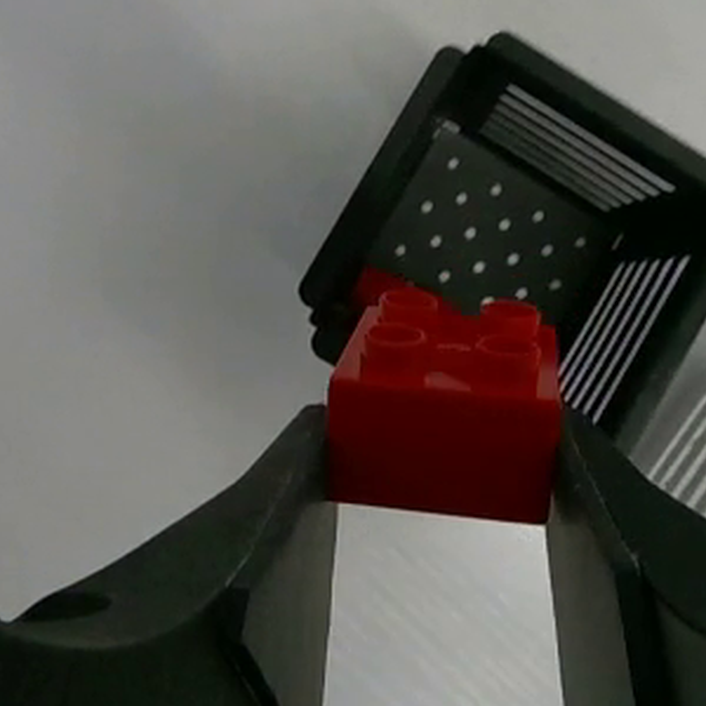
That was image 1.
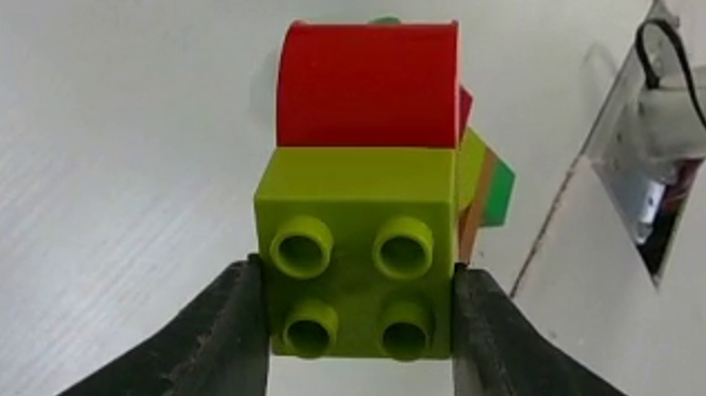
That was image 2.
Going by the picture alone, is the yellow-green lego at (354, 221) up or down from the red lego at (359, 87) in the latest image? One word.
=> down
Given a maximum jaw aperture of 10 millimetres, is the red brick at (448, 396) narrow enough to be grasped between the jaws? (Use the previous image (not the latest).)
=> no
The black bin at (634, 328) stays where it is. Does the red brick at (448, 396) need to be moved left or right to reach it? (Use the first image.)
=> right
